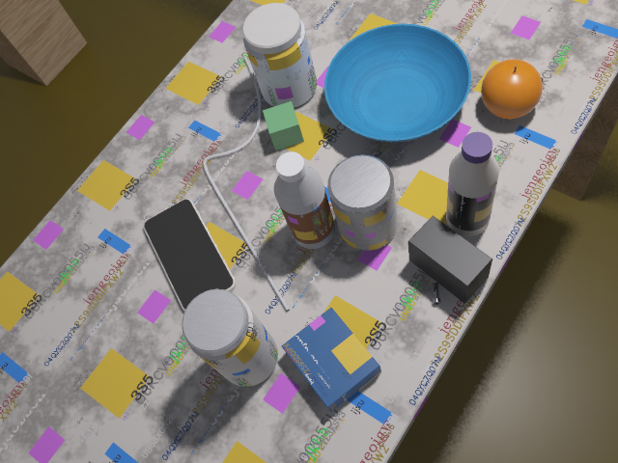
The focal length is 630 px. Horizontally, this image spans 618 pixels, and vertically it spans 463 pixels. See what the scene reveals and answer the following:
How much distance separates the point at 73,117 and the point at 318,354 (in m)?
1.375

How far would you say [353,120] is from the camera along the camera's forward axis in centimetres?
85.3

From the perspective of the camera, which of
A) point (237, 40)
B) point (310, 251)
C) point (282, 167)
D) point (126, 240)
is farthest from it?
point (237, 40)

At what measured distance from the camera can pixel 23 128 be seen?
1821 mm

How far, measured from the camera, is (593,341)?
51.44 inches

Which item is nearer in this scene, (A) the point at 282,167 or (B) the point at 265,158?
(A) the point at 282,167

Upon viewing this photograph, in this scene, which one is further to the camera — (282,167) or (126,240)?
(126,240)

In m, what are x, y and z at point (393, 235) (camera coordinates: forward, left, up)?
(0.780, -0.104, -0.005)

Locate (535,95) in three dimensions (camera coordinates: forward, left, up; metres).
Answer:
(0.784, -0.280, 0.168)

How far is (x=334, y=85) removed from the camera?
0.864 m

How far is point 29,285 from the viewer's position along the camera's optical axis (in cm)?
84.3

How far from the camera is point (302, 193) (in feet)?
2.262

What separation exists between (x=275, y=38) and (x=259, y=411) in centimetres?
45.1

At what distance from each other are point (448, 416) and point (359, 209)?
757 millimetres

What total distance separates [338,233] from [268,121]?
0.181 metres

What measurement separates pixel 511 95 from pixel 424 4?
249 millimetres

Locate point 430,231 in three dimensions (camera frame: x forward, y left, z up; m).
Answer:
(0.720, -0.137, -0.001)

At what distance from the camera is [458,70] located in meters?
0.842

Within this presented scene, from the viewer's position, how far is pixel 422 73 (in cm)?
88.1

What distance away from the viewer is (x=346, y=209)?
693mm

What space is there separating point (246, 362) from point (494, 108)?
1.450ft

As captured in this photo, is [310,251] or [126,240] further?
[126,240]

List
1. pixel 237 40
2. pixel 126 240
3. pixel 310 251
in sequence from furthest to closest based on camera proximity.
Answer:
pixel 237 40 → pixel 126 240 → pixel 310 251
